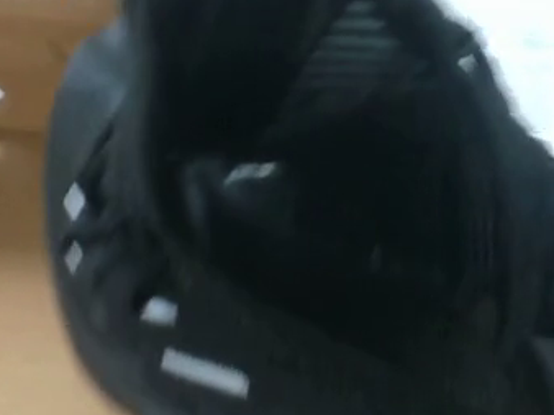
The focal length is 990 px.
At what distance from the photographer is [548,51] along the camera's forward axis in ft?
1.694

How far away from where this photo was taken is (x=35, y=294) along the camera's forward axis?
49.1 centimetres

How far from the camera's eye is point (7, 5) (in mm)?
430

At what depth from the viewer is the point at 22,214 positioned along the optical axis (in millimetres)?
513

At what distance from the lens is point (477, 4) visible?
53.8 cm

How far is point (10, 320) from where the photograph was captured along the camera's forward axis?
1.594 ft
